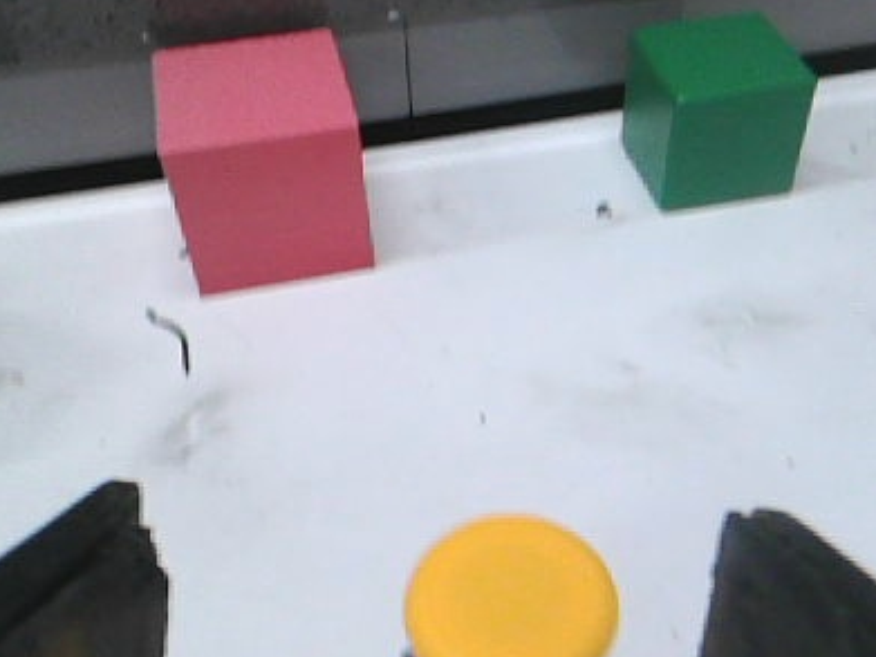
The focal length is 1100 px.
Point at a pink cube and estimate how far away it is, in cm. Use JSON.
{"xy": [258, 133], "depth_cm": 32.5}
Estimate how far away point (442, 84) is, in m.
0.414
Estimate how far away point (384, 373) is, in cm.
33.6
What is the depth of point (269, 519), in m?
0.299
